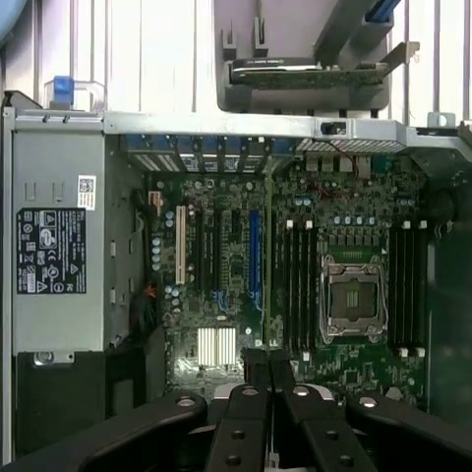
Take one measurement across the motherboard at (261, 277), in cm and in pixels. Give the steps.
True size ≈ 31.6 cm
Endpoints: (153, 276), (424, 279)
Apparent size = √((424 - 153)² + (279 - 276)²) = 271 px
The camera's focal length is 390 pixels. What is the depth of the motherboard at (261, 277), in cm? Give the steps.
Distance = focal length · true size / apparent size = 390 · 31.6 / 271 = 45.5 cm
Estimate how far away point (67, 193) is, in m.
0.29
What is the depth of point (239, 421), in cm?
9.0
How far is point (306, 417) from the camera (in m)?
0.09
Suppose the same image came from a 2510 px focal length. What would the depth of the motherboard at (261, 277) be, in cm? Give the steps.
Distance = focal length · true size / apparent size = 2510 · 31.6 / 271 = 292.7 cm
